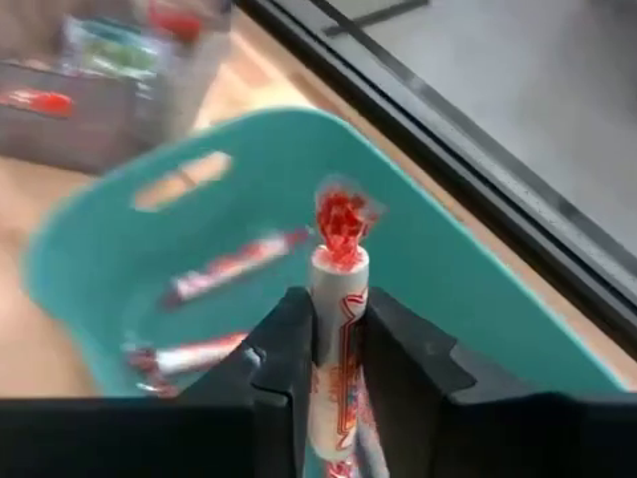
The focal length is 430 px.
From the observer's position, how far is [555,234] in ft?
0.88

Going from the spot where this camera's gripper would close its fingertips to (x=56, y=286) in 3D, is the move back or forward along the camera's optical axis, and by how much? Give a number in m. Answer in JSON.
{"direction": "forward", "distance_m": 0.041}

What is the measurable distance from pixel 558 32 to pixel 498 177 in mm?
2247

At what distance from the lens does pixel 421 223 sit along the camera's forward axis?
19.2 centimetres

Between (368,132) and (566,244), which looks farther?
(368,132)

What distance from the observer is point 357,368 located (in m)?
0.10

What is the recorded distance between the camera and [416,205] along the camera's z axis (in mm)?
190

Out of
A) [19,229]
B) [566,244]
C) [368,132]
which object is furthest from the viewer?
[368,132]

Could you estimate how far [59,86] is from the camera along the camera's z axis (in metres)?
0.20

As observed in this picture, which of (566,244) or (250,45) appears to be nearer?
(566,244)

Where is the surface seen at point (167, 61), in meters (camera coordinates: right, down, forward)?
(-0.105, -0.124, 0.295)

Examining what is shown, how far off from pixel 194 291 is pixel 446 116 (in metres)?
1.59

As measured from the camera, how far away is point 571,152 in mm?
1647

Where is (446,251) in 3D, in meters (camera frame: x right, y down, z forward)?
(0.055, 0.005, 0.188)

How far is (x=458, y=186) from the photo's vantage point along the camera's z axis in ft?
0.95

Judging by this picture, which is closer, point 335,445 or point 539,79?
point 335,445

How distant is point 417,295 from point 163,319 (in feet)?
0.41

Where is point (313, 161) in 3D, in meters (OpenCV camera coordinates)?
(-0.002, -0.039, 0.215)

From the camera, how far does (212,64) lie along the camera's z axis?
0.30 m

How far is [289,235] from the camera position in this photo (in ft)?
0.79

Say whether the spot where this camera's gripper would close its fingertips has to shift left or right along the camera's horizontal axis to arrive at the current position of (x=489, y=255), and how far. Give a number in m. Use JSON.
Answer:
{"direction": "right", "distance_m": 0.061}

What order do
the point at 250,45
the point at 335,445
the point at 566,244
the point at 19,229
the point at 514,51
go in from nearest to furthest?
the point at 335,445 < the point at 19,229 < the point at 566,244 < the point at 250,45 < the point at 514,51

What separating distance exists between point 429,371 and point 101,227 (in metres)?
0.15

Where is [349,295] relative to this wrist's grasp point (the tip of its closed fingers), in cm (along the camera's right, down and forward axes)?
(0.0, -0.5, -1.7)

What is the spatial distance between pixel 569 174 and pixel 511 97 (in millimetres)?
397

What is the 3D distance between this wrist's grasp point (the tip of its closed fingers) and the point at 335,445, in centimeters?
3.7
